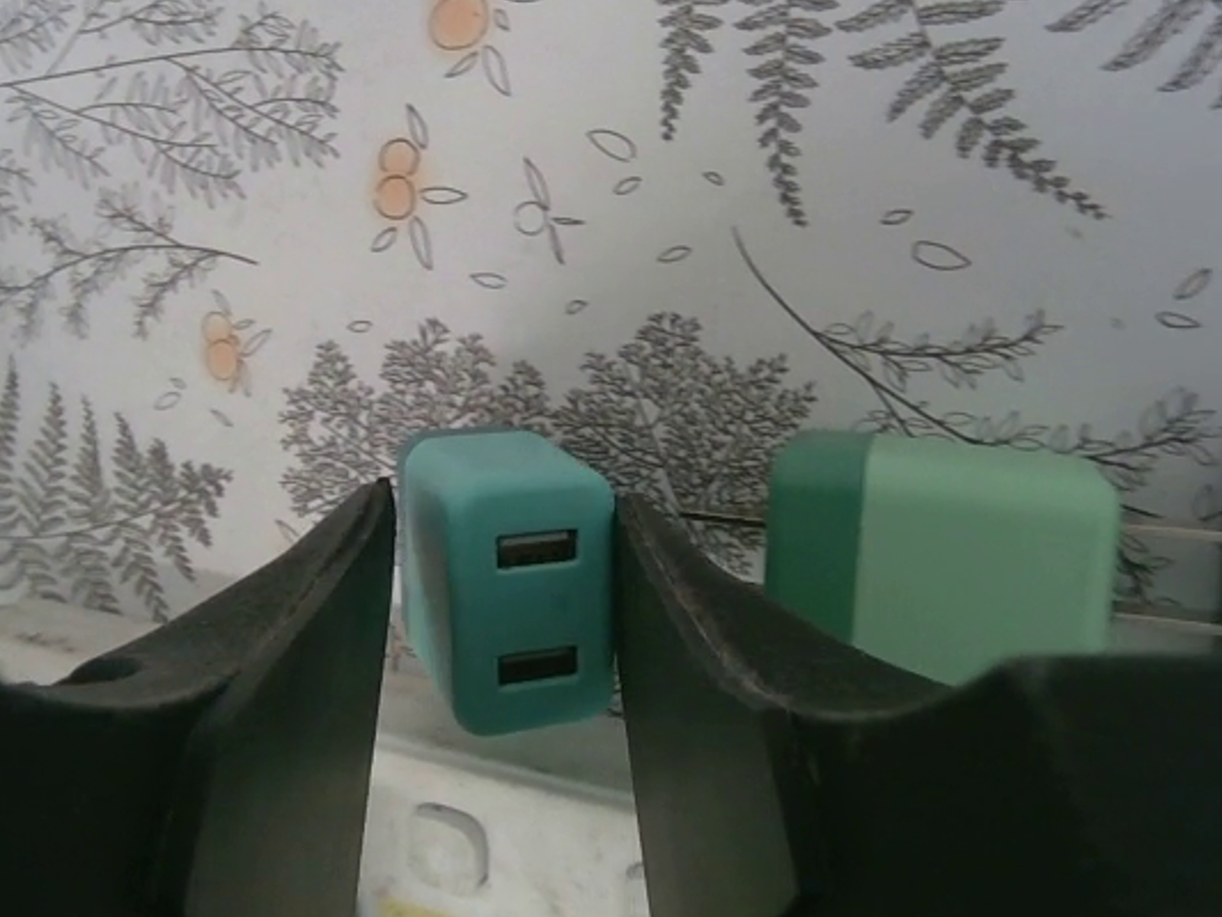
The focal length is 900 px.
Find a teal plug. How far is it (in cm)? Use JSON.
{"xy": [510, 516], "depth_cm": 12.7}
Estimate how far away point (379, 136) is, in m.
0.188
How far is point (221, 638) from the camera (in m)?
0.085
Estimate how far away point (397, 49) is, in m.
0.183
